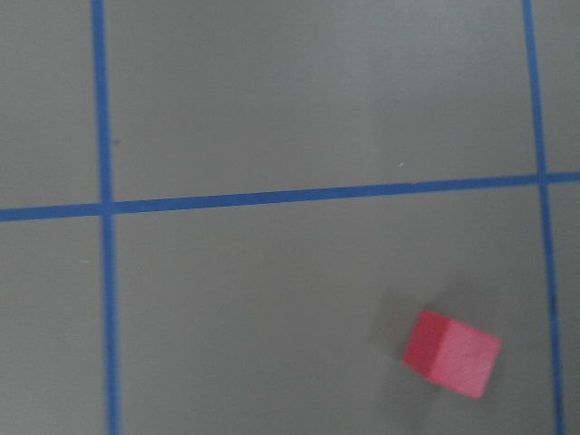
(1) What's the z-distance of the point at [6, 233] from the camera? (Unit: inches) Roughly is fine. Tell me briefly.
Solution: From the lens, the point at [6, 233] is about 13 in away.
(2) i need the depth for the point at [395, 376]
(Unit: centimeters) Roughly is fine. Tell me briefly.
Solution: The depth of the point at [395, 376] is 38 cm.
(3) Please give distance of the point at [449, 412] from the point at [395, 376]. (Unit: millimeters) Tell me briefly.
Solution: As the crow flies, the point at [449, 412] to the point at [395, 376] is 63 mm.
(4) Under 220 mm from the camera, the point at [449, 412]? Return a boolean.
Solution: False
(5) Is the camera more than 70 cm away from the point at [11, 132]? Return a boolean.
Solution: False
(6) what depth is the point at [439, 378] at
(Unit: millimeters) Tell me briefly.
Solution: The estimated depth of the point at [439, 378] from the camera is 339 mm.
